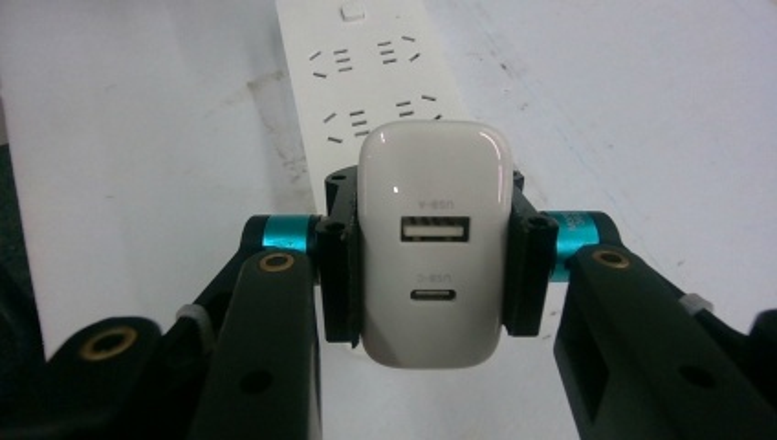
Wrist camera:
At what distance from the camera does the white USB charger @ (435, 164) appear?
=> Its depth is about 90 millimetres.
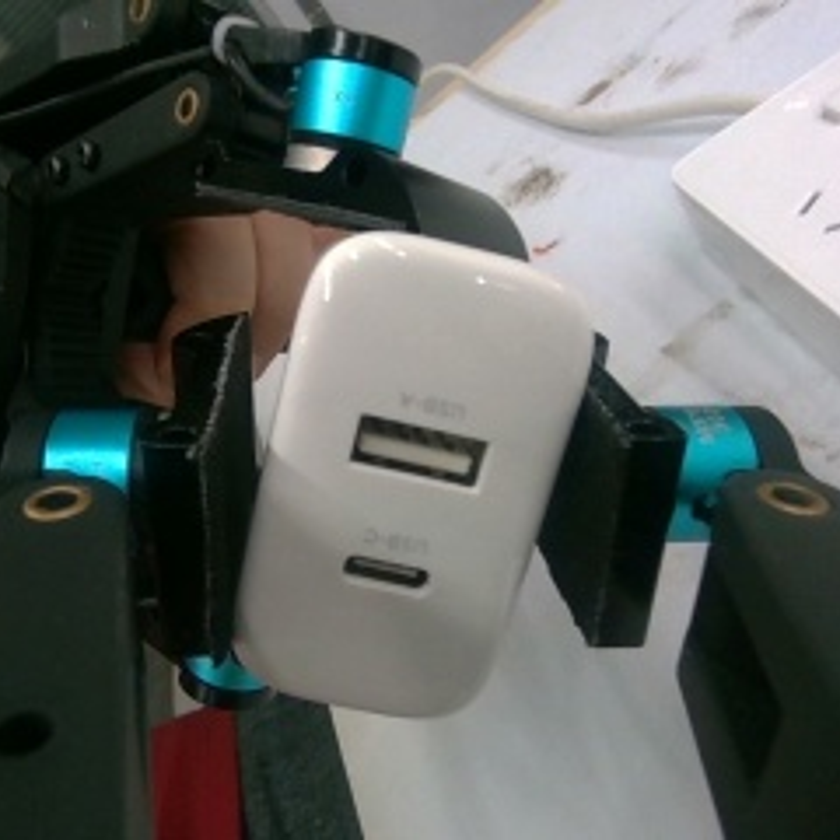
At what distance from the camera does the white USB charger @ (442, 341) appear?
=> Its depth is about 85 millimetres.
